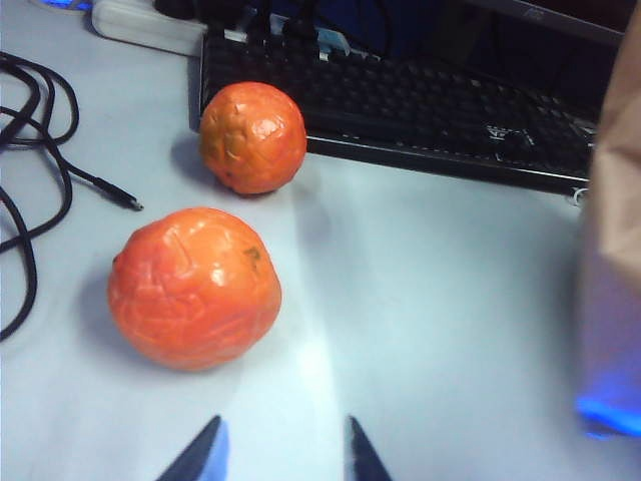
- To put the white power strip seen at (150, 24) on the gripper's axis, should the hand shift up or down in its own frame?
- Up
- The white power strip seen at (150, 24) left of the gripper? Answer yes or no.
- Yes
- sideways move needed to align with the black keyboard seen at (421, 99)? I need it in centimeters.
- Right by 10 cm
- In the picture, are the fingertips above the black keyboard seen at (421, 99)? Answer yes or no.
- No
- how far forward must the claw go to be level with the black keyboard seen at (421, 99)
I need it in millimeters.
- About 411 mm
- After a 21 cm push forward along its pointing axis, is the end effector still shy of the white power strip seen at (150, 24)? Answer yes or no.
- Yes
